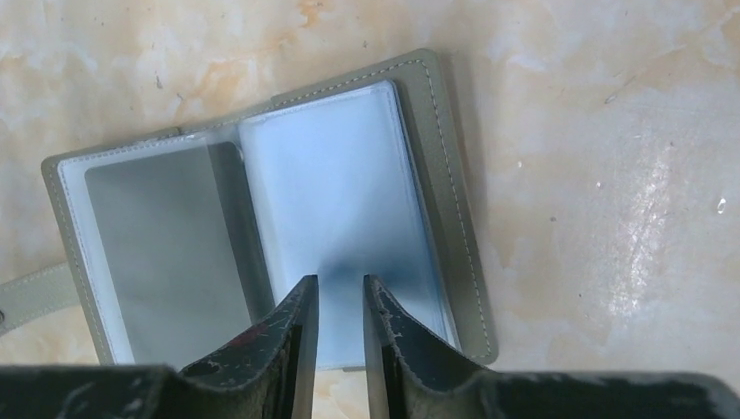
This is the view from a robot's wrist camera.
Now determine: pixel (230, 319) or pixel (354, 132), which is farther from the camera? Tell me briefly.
The more distant is pixel (230, 319).
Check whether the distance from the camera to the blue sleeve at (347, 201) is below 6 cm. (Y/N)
N.
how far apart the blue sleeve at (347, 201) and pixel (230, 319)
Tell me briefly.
Close to 6.8 cm.
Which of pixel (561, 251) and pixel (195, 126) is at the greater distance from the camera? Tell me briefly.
That's pixel (195, 126).
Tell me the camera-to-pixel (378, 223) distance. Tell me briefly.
Looks like 14.7 cm.
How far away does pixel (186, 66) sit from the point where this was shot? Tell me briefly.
Maybe 16.6 cm.
